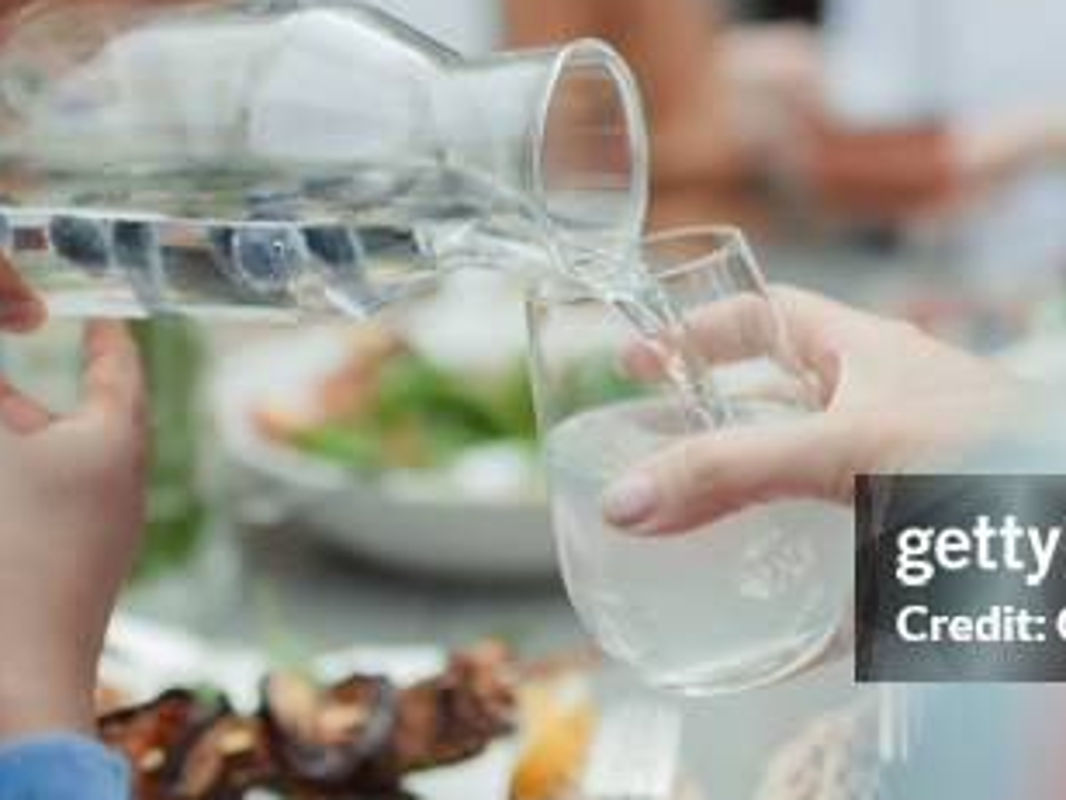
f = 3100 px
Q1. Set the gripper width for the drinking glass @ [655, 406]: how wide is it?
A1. roughly 8.2 centimeters

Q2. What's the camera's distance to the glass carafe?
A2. roughly 95.2 centimeters

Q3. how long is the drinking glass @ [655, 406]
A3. roughly 13.2 centimeters

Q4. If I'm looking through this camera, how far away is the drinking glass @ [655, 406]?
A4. roughly 91.7 centimeters

